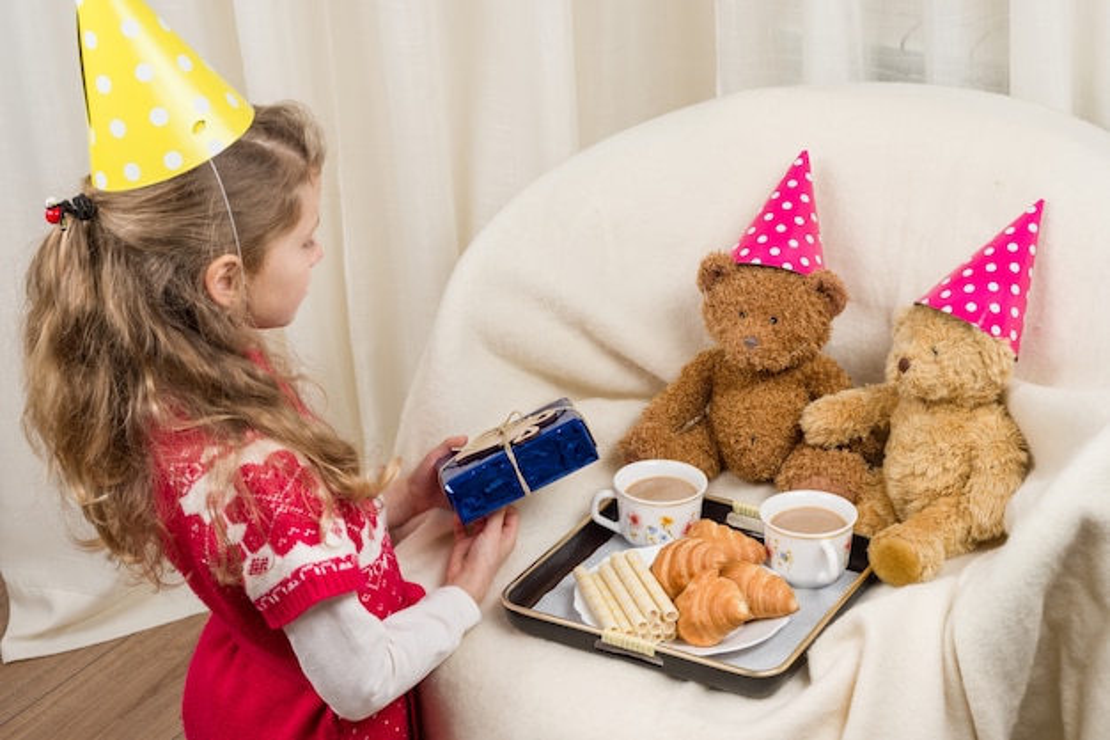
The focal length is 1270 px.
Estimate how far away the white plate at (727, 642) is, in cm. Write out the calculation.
Edge pixels: (578, 568), (785, 626)
True size ≈ 18.1 cm
Apparent size = √((785 - 578)² + (626 - 568)²) = 215 px
Distance from the camera = focal length × true size / apparent size = 1270 × 18.1 / 215 = 106.9 cm
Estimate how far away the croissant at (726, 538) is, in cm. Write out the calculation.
Edge pixels: (690, 526), (765, 562)
True size ≈ 7.6 cm
Apparent size = √((765 - 690)² + (562 - 526)²) = 83 px
Distance from the camera = focal length × true size / apparent size = 1270 × 7.6 / 83 = 116.3 cm
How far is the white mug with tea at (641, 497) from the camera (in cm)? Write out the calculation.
Edge pixels: (590, 502), (702, 502)
True size ≈ 11.0 cm
Apparent size = 702 - 590 = 112 px
Distance from the camera = focal length × true size / apparent size = 1270 × 11.0 / 112 = 124.7 cm
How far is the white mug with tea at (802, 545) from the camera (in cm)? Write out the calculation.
Edge pixels: (759, 516), (857, 516)
True size ≈ 8.9 cm
Apparent size = 857 - 759 = 98 px
Distance from the camera = focal length × true size / apparent size = 1270 × 8.9 / 98 = 115.3 cm
